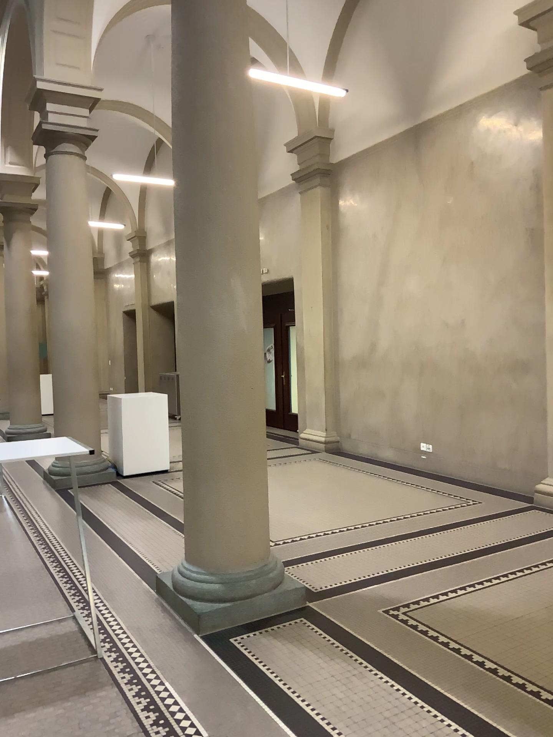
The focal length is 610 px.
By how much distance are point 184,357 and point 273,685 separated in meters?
1.80

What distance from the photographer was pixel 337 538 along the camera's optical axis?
491cm

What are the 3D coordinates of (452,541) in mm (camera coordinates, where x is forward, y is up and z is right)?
(4820, -1419, 1388)

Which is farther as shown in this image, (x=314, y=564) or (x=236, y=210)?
(x=314, y=564)

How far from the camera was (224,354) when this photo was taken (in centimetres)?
365

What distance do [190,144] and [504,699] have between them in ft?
10.7

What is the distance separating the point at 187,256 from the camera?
143 inches

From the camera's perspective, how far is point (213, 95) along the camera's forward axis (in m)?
3.62

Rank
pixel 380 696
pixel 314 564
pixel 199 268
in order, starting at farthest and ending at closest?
pixel 314 564 > pixel 199 268 > pixel 380 696

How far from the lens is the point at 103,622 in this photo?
11.0 ft

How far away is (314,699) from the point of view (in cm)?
272

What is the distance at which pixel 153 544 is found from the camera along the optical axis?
481cm

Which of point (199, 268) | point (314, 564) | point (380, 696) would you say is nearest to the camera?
point (380, 696)

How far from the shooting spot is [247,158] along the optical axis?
371 cm

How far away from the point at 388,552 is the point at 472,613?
1070 millimetres

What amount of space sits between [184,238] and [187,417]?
1060 mm

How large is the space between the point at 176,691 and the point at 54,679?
24.9 inches

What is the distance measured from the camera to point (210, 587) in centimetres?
358

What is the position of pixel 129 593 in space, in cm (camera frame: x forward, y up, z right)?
(400, -151, -95)

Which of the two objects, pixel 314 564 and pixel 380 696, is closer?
pixel 380 696

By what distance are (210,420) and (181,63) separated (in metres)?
2.09

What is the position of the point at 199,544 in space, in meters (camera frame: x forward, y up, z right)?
(3.70, -1.11, -0.46)
